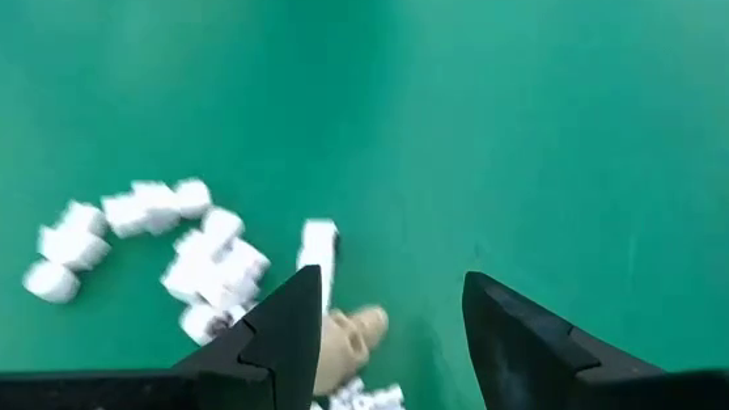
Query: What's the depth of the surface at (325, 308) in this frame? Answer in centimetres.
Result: 13.6 cm
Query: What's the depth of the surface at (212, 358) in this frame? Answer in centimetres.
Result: 6.0 cm
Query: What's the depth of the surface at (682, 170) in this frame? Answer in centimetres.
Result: 17.6 cm
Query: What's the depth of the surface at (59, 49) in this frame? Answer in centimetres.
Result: 20.7 cm
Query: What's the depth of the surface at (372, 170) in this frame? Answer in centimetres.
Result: 17.3 cm
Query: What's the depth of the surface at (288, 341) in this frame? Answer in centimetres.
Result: 7.0 cm
